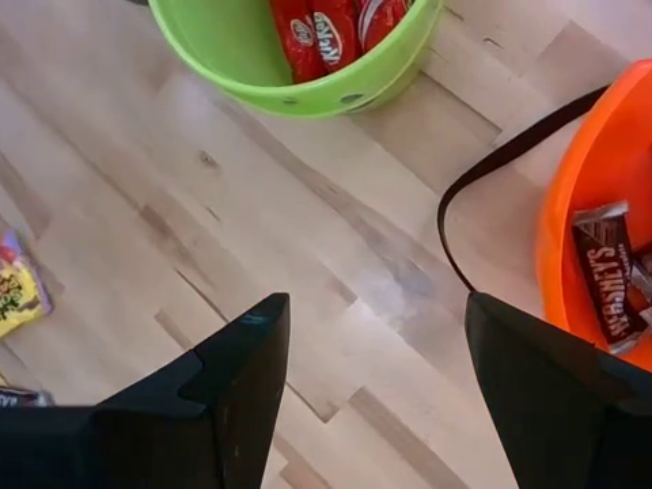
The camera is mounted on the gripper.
Q1. Alignment to the red candy bar near (309, 60), two components please: lateral and vertical.
A1. Left 3.6 cm, up 6.6 cm.

Q2. Quick one: depth of the red candy bar near (309, 60)?
A2. 28.6 cm.

Q3. How far away from the fingertips is the yellow packet near (10, 294)?
A3. 42.1 cm.

